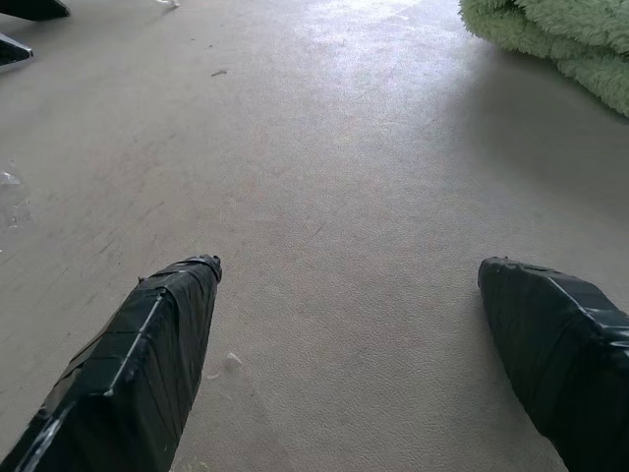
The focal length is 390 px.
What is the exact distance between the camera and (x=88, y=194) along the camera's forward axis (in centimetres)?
15.8

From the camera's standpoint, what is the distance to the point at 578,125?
14.3 cm

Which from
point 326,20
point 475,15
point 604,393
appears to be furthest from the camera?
point 326,20

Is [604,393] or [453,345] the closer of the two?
[604,393]

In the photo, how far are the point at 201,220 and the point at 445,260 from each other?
0.08 meters

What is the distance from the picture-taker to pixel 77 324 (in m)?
0.12

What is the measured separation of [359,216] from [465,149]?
5.0cm

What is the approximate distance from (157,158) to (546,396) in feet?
0.53

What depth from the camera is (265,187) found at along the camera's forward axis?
0.479 ft

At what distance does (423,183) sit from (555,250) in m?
0.04

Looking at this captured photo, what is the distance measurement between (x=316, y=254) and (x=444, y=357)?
4.7cm

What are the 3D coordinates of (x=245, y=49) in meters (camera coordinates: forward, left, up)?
(0.224, 0.037, 0.108)

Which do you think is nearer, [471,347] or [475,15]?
[471,347]

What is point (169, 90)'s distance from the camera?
20.5 cm

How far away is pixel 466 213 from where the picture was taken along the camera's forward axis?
4.84 inches

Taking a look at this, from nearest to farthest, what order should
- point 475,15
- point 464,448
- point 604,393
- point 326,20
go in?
point 604,393
point 464,448
point 475,15
point 326,20

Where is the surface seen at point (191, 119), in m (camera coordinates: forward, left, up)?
(0.185, 0.057, 0.056)

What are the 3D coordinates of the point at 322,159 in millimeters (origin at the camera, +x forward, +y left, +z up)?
(151, -5, 30)

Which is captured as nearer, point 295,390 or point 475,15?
point 295,390

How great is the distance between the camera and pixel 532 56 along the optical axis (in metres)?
0.17

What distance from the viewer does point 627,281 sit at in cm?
10.1

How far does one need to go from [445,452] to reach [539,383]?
2.5cm

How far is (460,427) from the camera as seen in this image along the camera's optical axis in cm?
8.4
